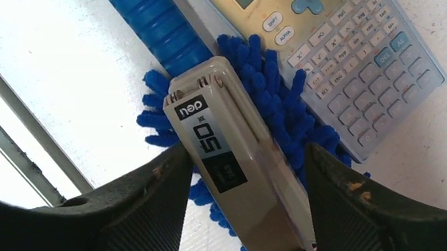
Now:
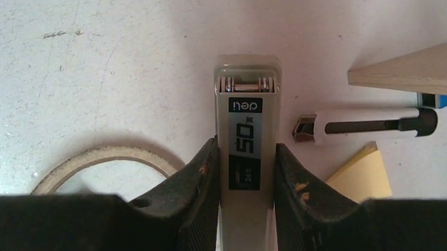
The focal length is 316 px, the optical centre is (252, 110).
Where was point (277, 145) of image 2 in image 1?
on the gripper
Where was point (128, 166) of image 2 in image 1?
out of view
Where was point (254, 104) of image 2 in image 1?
moved
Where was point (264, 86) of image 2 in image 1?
moved
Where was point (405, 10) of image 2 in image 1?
out of view
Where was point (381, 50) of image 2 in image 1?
out of view
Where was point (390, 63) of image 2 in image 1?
out of view
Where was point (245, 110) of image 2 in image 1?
moved
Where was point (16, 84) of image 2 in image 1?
out of view
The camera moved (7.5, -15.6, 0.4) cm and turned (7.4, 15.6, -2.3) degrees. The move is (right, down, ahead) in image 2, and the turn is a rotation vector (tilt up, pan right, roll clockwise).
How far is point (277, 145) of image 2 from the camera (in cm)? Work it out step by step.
Same point in image 1: it moves with the camera, so can't triangulate
Depth ≈ 13.4 cm
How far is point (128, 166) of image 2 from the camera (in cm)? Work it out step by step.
Same point in image 1: out of view, so can't triangulate
Depth ≈ 18.4 cm
